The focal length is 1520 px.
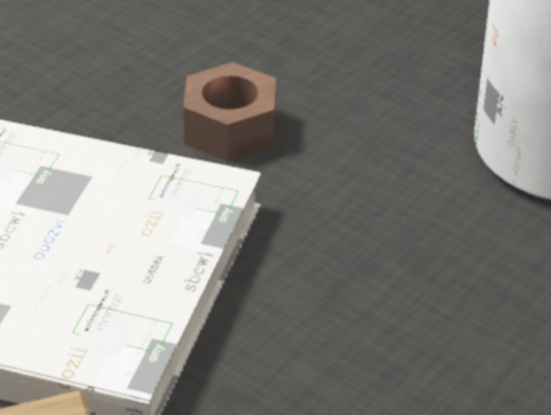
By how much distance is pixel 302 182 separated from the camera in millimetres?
636

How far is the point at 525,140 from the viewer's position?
609 mm

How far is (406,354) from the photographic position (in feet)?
1.846

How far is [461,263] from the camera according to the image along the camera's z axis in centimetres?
60.0

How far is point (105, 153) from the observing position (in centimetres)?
62.1

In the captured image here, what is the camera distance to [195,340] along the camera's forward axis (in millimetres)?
566

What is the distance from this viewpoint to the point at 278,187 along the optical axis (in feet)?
2.077
